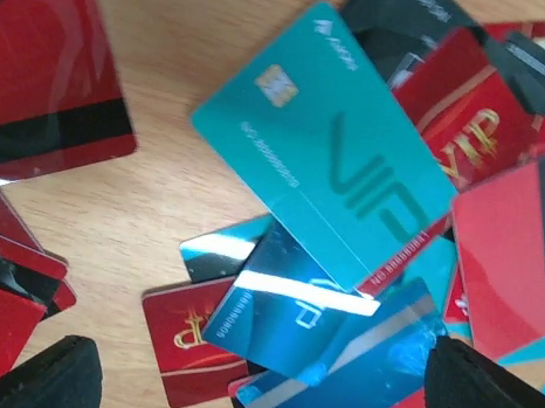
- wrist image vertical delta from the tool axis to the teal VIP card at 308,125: 0.03 meters up.
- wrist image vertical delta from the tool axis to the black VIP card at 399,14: 0.06 meters up.
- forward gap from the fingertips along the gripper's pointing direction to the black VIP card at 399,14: 0.08 meters.
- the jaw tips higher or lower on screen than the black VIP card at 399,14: Lower.
